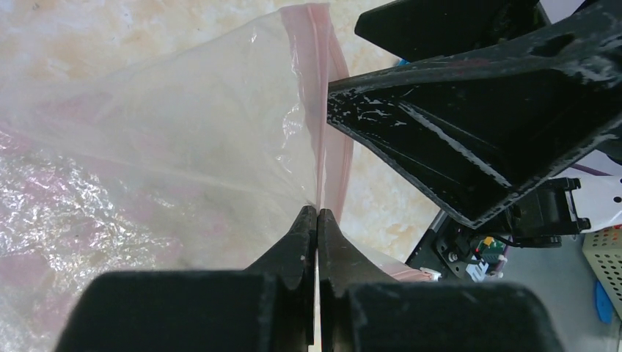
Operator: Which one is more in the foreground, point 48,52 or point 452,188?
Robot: Point 452,188
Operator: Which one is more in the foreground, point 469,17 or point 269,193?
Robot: Point 469,17
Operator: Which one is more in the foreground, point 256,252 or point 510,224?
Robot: Point 256,252
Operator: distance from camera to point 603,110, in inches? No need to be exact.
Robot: Roughly 3in
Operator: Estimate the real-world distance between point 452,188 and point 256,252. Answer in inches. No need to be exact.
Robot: Roughly 9in
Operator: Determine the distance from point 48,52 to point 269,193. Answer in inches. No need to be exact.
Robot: Roughly 9in
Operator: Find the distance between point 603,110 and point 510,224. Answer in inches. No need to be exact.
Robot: Roughly 15in
